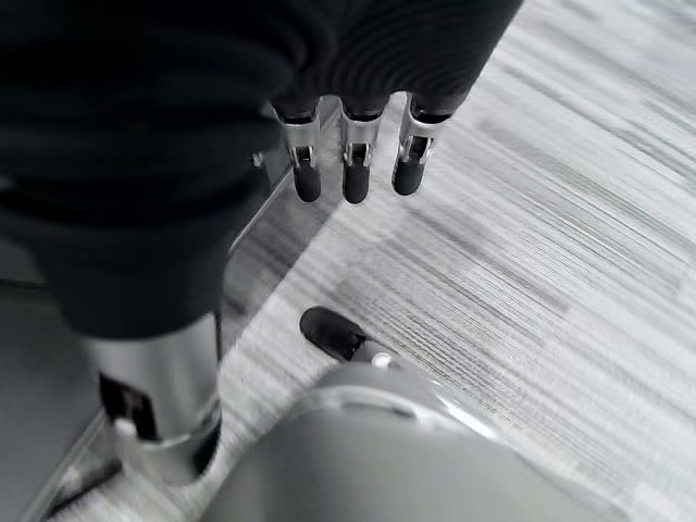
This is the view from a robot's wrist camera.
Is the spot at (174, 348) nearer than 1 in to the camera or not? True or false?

false

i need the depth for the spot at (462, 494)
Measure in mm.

~156 mm

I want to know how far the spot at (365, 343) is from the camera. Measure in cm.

~53.5 cm

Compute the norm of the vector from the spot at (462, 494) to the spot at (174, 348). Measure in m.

~0.153 m

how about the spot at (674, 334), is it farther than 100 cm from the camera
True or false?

false

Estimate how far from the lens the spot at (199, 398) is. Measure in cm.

~7.7 cm

